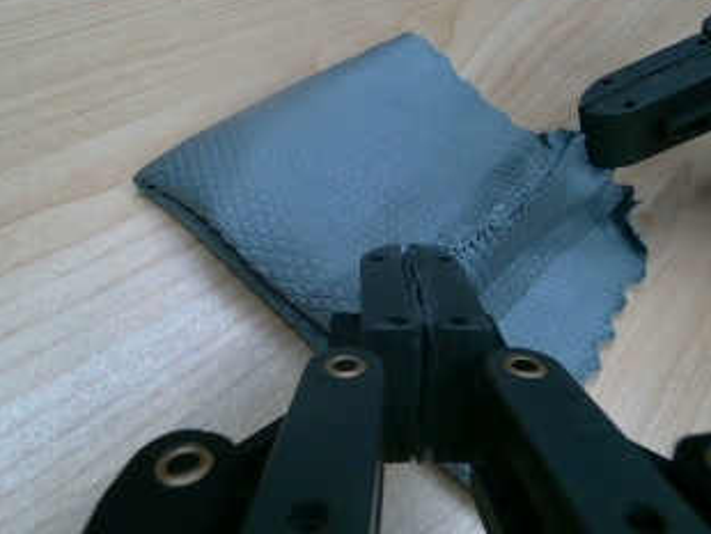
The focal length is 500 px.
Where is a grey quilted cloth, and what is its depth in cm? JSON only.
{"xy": [374, 159], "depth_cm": 15.5}
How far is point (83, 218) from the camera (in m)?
0.129
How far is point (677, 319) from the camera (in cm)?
16.1
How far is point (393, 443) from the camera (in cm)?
7.6
